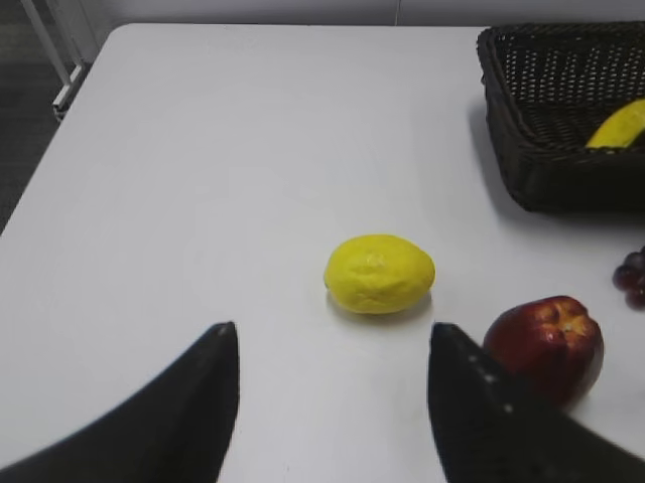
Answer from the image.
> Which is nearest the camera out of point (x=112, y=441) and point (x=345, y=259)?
Of point (x=345, y=259) and point (x=112, y=441), the one nearer the lens is point (x=112, y=441).
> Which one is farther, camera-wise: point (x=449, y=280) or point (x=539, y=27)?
As for point (x=449, y=280) and point (x=539, y=27), the farther away is point (x=539, y=27).
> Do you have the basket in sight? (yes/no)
Yes
